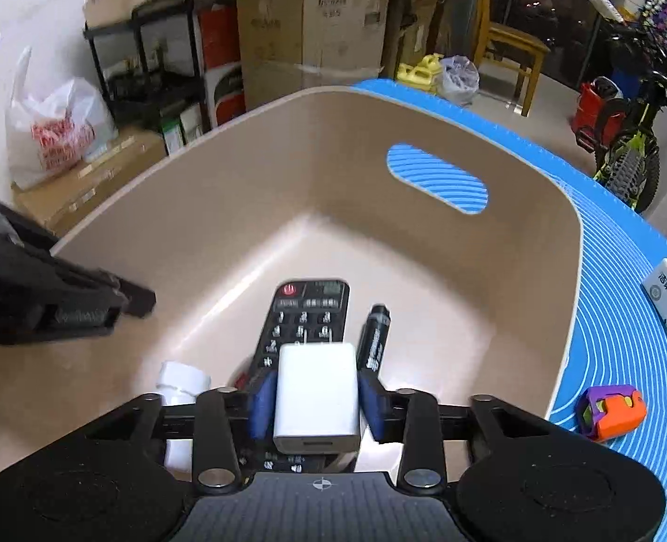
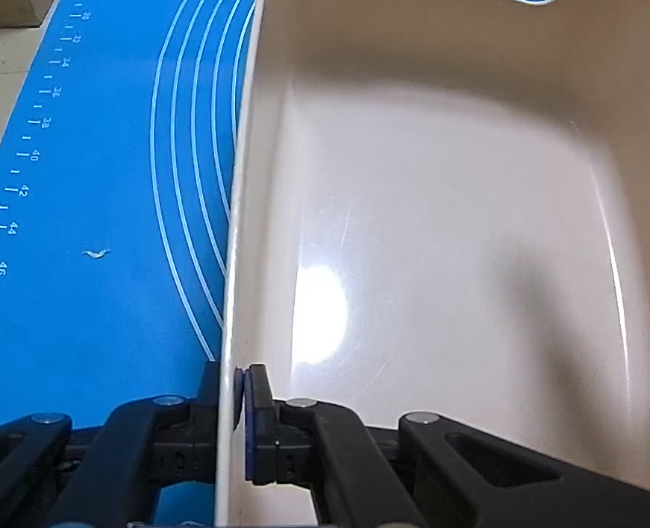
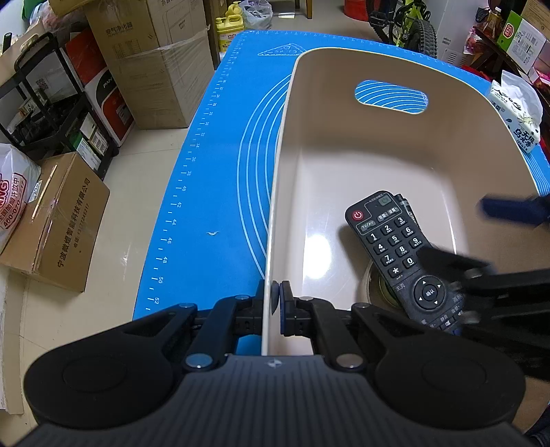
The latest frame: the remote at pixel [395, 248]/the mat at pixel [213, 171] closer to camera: remote
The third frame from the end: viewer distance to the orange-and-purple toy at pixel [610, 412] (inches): 7
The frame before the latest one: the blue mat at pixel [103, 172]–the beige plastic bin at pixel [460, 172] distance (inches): 7
